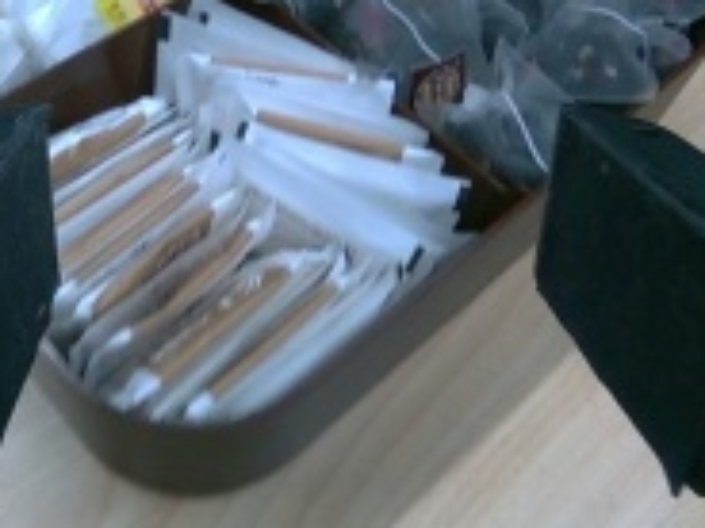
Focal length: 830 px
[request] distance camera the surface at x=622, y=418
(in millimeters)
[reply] 268 millimeters.
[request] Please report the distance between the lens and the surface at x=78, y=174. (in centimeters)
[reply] 22.8 centimeters.
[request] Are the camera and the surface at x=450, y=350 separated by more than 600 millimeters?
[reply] No.
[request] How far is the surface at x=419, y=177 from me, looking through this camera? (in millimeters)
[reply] 238 millimeters.
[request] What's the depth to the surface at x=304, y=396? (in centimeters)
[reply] 19.9 centimeters.
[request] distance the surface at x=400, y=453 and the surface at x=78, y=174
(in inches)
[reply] 4.9 inches.
